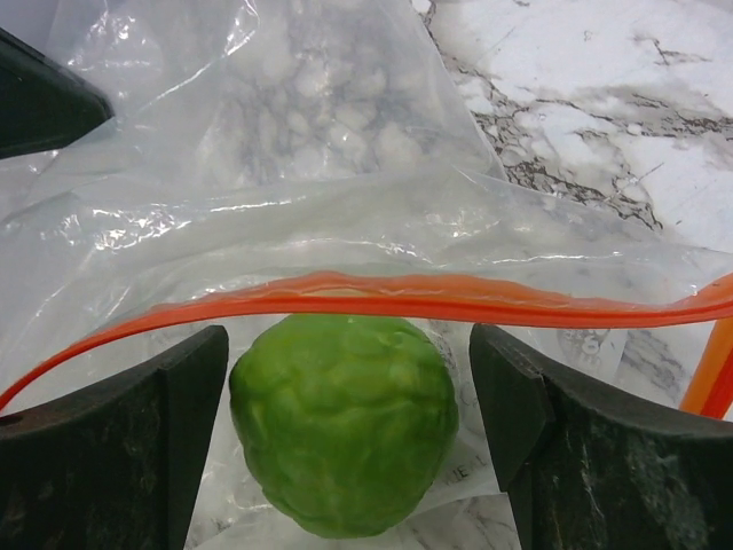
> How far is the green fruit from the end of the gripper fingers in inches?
1.6 inches.
